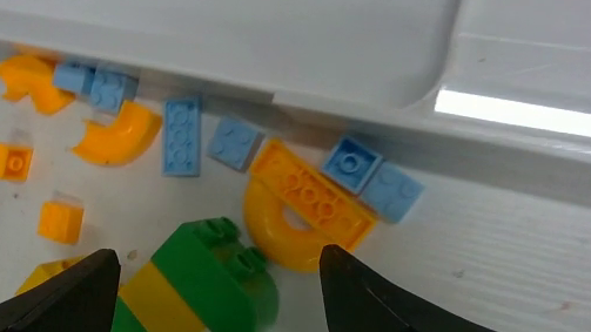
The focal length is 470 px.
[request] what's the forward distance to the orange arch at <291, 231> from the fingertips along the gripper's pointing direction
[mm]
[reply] Approximately 22 millimetres
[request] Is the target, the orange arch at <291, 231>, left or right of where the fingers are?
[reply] Right
